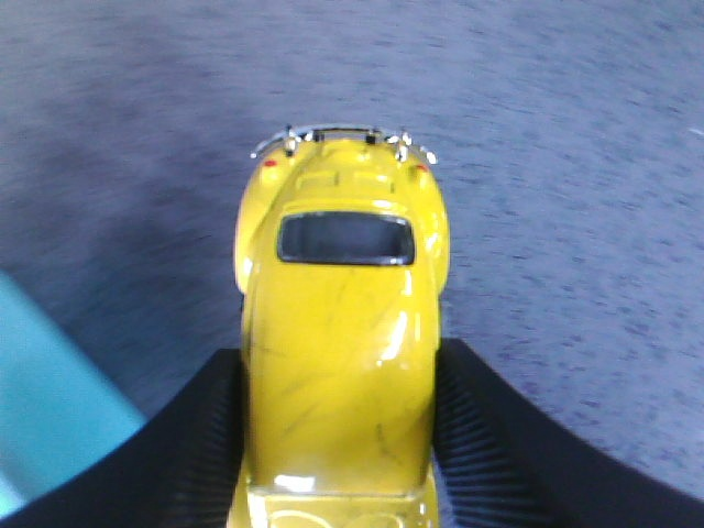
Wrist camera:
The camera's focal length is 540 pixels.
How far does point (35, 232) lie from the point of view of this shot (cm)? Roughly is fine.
29 centimeters.
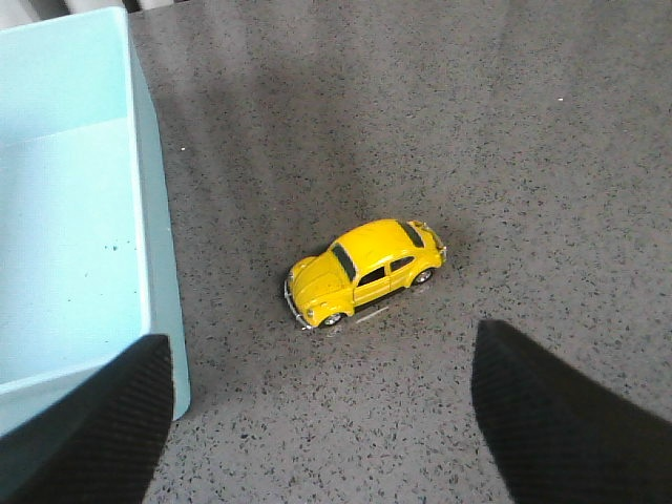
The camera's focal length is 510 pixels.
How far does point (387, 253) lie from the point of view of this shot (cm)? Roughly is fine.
33 centimeters.
